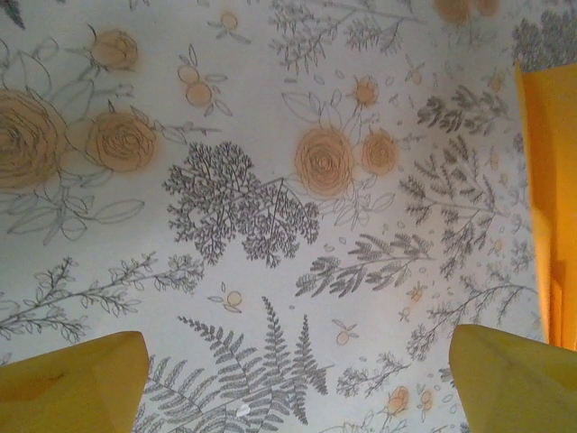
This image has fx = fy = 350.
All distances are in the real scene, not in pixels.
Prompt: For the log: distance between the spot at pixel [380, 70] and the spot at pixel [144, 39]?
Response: 140 millimetres

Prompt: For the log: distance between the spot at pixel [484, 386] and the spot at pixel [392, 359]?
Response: 160 millimetres

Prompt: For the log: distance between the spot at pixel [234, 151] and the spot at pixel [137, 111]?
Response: 48 millimetres

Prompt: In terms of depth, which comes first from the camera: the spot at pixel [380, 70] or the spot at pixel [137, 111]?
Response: the spot at pixel [137, 111]

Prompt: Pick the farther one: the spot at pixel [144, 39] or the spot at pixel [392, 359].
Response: the spot at pixel [392, 359]

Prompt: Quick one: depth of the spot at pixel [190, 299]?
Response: 167 millimetres

